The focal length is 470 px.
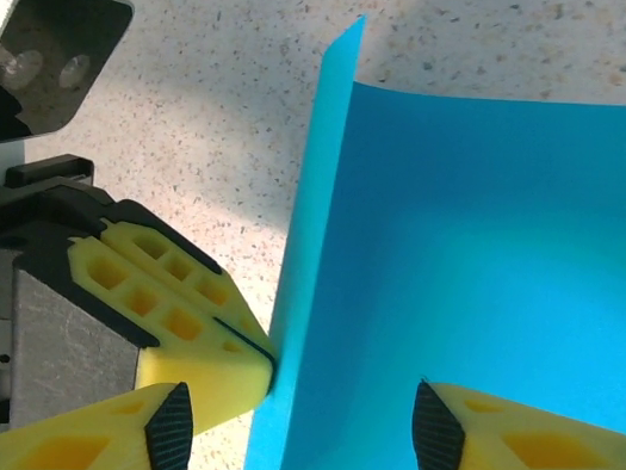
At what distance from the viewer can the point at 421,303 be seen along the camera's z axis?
17.5cm

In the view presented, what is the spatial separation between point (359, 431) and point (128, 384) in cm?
11.6

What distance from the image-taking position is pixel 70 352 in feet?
0.351

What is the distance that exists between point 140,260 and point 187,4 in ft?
0.722

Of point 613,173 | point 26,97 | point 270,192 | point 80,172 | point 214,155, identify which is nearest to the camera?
point 26,97

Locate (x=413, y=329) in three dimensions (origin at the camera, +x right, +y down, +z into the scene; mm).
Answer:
(37, 36, 177)

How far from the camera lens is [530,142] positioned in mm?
150

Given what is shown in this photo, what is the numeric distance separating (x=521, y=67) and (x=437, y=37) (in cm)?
3.5

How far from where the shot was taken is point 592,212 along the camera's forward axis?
0.456 feet

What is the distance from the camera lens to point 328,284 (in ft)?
0.662

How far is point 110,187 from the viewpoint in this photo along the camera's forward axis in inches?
14.11

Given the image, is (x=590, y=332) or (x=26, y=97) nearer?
(x=26, y=97)

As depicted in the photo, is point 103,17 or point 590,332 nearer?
point 103,17

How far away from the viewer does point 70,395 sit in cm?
11.0

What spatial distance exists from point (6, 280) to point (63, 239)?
0.017 m

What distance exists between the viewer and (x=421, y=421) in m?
0.090

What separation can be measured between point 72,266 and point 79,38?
57 millimetres

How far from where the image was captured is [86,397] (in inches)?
4.32

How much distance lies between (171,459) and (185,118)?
24.0 centimetres

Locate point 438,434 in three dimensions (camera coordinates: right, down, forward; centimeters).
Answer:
(2.1, 3.4, 8.0)

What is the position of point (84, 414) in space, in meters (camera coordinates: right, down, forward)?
(-0.038, 0.029, 0.075)

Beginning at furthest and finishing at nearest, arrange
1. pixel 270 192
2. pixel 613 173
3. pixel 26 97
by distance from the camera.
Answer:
pixel 270 192
pixel 613 173
pixel 26 97

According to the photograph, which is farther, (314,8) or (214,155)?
(214,155)
